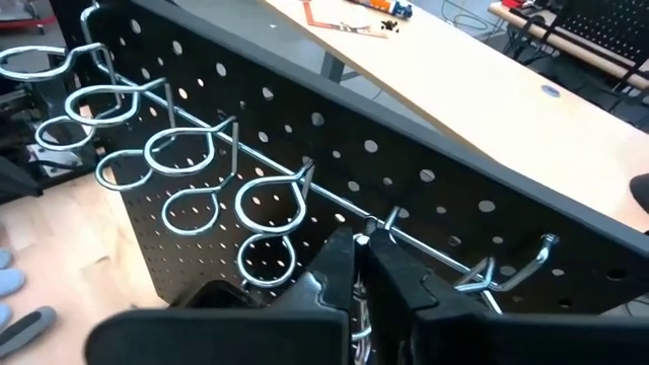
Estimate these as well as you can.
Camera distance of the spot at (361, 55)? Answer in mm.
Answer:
1034 mm
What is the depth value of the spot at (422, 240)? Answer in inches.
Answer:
6.3 in
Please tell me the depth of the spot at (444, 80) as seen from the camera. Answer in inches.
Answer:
41.0 in
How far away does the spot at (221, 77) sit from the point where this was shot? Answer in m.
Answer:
0.161 m
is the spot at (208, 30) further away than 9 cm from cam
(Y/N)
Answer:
Y
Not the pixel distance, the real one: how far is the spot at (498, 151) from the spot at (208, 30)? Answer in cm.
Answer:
86.1 cm
